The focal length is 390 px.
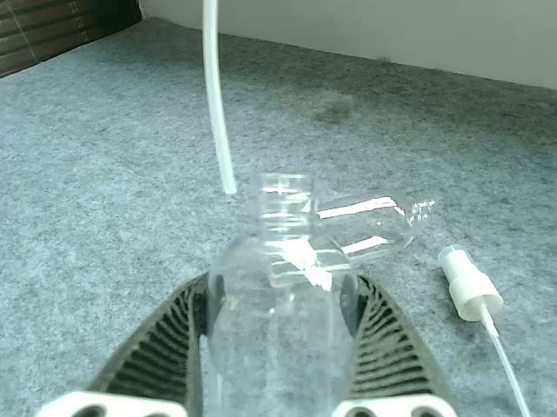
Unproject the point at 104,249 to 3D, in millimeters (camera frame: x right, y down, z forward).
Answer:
(-133, 29, 283)

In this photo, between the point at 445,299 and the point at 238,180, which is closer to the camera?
the point at 445,299

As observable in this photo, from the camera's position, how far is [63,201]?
1.077ft

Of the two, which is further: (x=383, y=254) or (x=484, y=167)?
(x=484, y=167)

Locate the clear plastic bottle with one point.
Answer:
(279,334)

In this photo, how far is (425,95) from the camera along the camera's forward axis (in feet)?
1.318

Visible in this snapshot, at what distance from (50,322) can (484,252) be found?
272mm

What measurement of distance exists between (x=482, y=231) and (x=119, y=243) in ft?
0.829

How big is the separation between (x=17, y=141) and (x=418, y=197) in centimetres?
40.5

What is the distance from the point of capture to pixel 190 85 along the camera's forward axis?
47.6cm

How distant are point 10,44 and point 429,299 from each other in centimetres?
65.3

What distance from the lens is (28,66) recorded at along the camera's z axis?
0.590 metres

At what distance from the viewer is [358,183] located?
1.014 ft

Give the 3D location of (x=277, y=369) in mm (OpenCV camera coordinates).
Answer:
(-3, 43, 105)

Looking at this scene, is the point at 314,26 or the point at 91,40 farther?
the point at 91,40

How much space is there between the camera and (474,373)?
0.639 ft

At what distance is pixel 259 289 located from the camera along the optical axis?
103 millimetres

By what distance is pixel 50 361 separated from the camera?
8.72 inches
